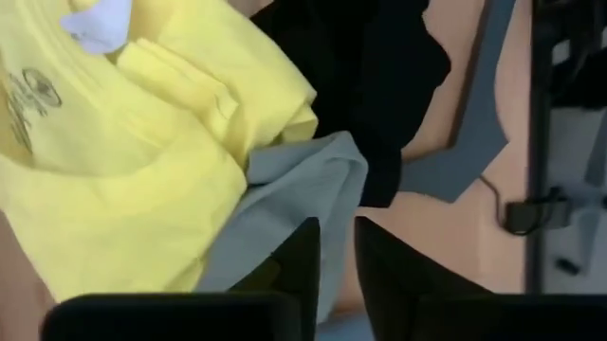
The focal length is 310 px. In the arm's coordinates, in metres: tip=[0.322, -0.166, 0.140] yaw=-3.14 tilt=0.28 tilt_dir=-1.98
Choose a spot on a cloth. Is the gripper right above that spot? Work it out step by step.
Cloth: at (304, 174)
Spot straight below the gripper: (305, 190)
Gap right in the picture ~ -0.001 m
Gap up in the picture ~ 0.010 m
Picture right, in the arm's axes = (cos(yaw), sin(yaw)) = (cos(-3.14), sin(-3.14)) = (-1.000, -0.002)
Picture up, in the arm's axes = (-sin(yaw), cos(yaw)) = (0.002, -1.000)
Move = gap right * picture right + gap up * picture up = -0.001 * (-1.000, -0.002) + 0.010 * (0.002, -1.000) = (0.001, -0.010) m
Target = tip + move = (0.322, -0.166) + (0.001, -0.010) = (0.323, -0.176) m
Distance to move = sqrt(0.001**2 + (-0.010)**2) = 0.010 m
Lined up (within 0.02 m)? 0.010 < 0.02, so yes
